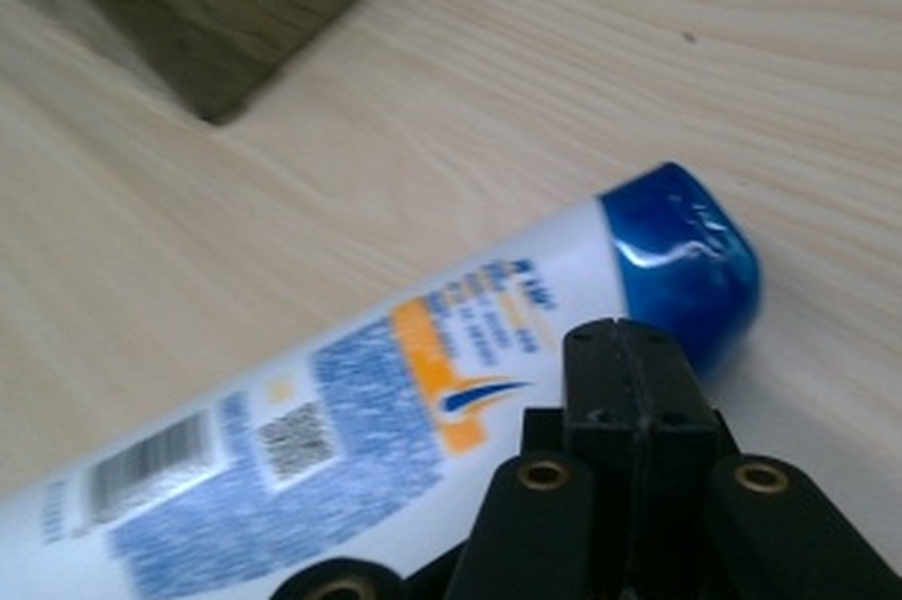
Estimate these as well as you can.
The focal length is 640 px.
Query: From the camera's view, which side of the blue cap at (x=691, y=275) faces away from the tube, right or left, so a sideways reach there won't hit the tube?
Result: Right
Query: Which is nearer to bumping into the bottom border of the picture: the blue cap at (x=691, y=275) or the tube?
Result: The tube
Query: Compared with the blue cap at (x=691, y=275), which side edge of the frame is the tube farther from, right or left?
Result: Right
